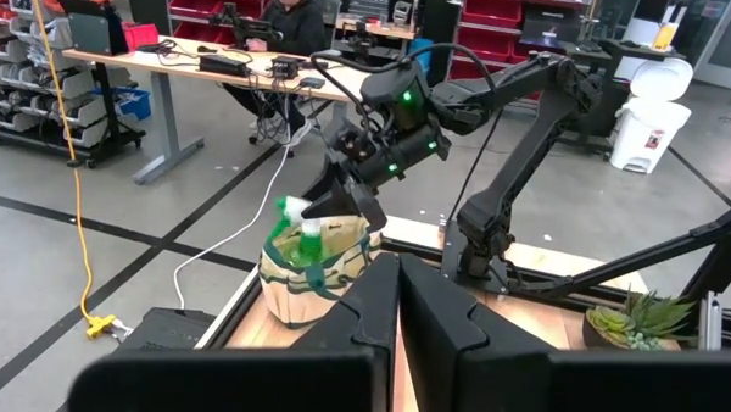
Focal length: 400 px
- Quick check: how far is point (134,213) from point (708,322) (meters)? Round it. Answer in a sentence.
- Going straight from point (134,213) to point (708,322) covers 2.50 meters.
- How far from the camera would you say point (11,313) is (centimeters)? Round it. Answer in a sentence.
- Point (11,313) appears at a camera distance of 160 centimeters.
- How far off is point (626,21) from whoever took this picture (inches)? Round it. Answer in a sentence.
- The distance between the lens and point (626,21) is 144 inches.
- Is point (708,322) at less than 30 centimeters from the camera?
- no
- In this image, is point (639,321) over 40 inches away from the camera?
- no
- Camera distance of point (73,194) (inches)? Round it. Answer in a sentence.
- The depth of point (73,194) is 93 inches.
